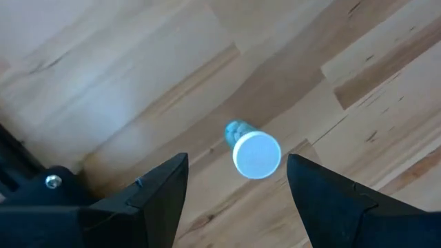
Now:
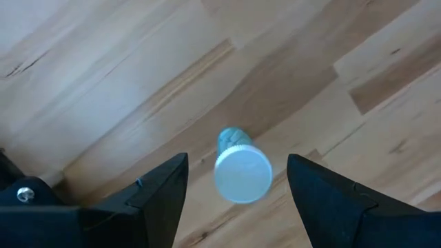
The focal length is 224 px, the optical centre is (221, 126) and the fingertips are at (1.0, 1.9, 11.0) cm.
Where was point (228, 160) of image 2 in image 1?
[246, 143]
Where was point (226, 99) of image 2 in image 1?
[232, 96]
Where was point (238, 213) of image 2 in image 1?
[241, 196]
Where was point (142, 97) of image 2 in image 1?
[158, 94]
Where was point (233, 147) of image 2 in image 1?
[248, 133]
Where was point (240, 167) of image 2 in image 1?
[255, 149]
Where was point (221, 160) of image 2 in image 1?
[240, 144]
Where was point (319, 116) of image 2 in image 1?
[309, 111]
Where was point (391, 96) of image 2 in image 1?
[365, 94]
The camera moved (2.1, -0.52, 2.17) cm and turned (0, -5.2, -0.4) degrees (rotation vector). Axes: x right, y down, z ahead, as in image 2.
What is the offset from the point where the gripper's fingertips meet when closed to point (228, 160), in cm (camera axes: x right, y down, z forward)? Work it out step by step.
Match in image 1: (246, 143)
Lens distortion: small
Without the rotation = (246, 143) rotated by (0, 5.2, 0.4) degrees = (267, 143)
Disparity in x = 267 - 228 = 39 px
Pixels from centre = 267 - 221 = 46 px
Depth = (focal length * move right - pixels from centre * move ahead) / disparity = (224 * 2.1 - 46 * 2.17) / 39 = (470.4 - 99.82) / 39 = 370.58 / 39 = 9.5 cm
Right of the camera = (x - centre x) * depth / focal length = (228 - 221) * 9.5 / 224 = 0.3 cm
Down from the camera = (y - centre y) * depth / focal length = (160 - 126) * 9.5 / 224 = 1.4 cm
Offset = (right, down, depth) - fingertips = (0.3, 1.4, 9.5) - (1.0, 1.9, 11.0) = (-0.7, -0.5, -1.5) cm
Would closing now pinch that exact spot? yes
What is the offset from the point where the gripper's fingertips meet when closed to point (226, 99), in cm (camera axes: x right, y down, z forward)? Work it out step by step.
Match in image 1: (232, 96)
Lens distortion: small
Without the rotation = (232, 96) rotated by (0, 5.2, 0.4) degrees = (253, 96)
Disparity in x = 253 - 226 = 27 px
Pixels from centre = 253 - 221 = 32 px
Depth = (focal length * move right - pixels from centre * move ahead) / disparity = (224 * 2.1 - 32 * 2.17) / 27 = (470.4 - 69.44) / 27 = 400.96 / 27 = 14.9 cm
Right of the camera = (x - centre x) * depth / focal length = (226 - 221) * 14.9 / 224 = 0.3 cm
Down from the camera = (y - centre y) * depth / focal length = (99 - 126) * 14.9 / 224 = -1.8 cm
Offset = (right, down, depth) - fingertips = (0.3, -1.8, 14.9) - (1.0, 1.9, 11.0) = (-0.7, -3.7, 3.9) cm
Would closing now pinch that exact spot? no
